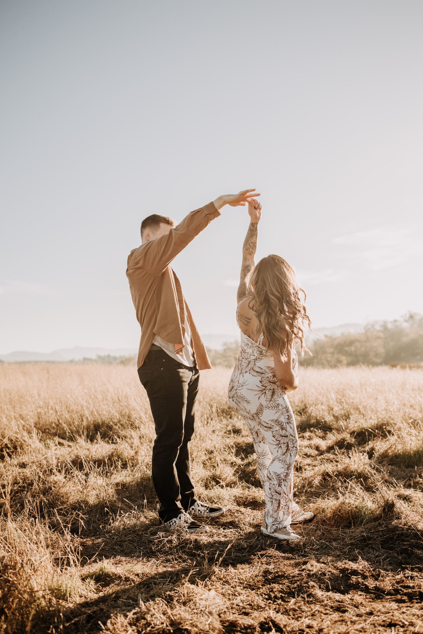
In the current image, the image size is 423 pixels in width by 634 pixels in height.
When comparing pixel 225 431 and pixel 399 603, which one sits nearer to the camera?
pixel 399 603

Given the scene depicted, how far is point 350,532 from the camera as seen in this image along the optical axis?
2879mm

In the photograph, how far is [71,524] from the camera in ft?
10.5

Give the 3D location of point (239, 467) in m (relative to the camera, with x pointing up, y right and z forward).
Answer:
(-1.69, 0.31, 4.35)

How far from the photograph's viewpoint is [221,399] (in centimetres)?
680

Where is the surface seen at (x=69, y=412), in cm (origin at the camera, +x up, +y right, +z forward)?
(-148, -218, 598)

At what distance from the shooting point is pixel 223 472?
405cm

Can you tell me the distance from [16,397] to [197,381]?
195 inches

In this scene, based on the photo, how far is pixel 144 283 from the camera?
10.2 feet

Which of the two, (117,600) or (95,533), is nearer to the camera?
(117,600)

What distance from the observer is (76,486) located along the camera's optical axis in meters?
3.73

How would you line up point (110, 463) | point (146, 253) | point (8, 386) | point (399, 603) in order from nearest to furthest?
point (399, 603), point (146, 253), point (110, 463), point (8, 386)

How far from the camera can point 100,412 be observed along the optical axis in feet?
19.5

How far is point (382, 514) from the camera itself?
9.98ft

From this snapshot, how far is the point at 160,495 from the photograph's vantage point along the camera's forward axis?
2.98m

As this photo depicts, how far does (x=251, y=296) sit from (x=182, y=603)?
6.21ft

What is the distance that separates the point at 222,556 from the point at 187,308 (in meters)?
1.86

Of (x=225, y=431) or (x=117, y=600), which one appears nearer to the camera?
(x=117, y=600)

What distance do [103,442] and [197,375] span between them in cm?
259

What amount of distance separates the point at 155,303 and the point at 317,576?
2.11 m

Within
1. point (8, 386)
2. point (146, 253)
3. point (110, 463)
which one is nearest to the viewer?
point (146, 253)

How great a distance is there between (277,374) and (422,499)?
6.23ft

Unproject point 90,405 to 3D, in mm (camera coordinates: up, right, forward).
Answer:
(-1392, -1902, 6098)
